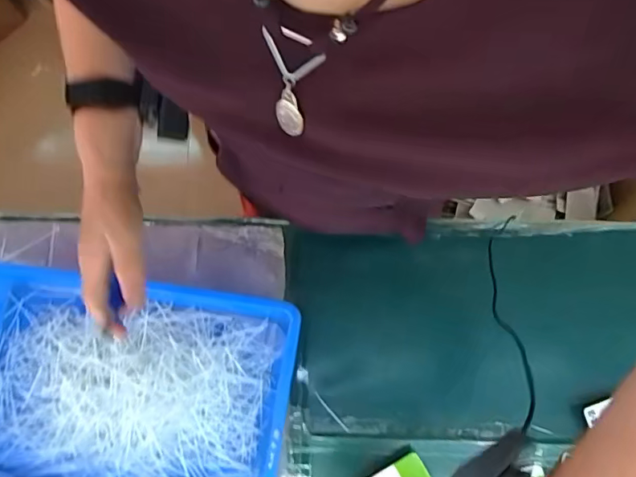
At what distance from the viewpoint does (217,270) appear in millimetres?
631

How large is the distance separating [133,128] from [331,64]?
260 millimetres

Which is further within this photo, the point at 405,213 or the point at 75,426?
the point at 75,426

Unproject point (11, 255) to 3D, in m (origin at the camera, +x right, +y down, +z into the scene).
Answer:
(-0.435, 0.026, 0.635)

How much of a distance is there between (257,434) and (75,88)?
1.419 feet

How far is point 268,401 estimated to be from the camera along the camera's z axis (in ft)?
1.875

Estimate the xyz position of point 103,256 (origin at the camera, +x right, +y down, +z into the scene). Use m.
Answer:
(-0.184, 0.017, 0.384)

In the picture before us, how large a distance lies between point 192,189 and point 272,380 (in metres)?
0.989

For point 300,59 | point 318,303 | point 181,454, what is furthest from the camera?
point 318,303

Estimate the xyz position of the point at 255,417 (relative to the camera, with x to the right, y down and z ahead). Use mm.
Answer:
(-81, 231, 564)

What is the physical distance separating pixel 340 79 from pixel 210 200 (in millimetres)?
1308

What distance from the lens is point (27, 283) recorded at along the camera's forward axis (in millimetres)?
618

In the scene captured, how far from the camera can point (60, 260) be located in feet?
2.092

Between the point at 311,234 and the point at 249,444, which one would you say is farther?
the point at 311,234

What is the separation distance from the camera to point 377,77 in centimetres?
21.4

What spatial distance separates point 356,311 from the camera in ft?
2.166

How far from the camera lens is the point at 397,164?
0.255 meters

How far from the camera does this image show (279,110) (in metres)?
0.263

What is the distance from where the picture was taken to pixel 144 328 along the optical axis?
578mm

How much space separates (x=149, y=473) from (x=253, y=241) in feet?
1.072

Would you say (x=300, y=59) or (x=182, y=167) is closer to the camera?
(x=300, y=59)

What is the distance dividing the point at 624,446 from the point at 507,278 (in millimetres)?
477

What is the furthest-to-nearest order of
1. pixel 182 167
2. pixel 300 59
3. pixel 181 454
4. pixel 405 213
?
pixel 182 167
pixel 181 454
pixel 405 213
pixel 300 59
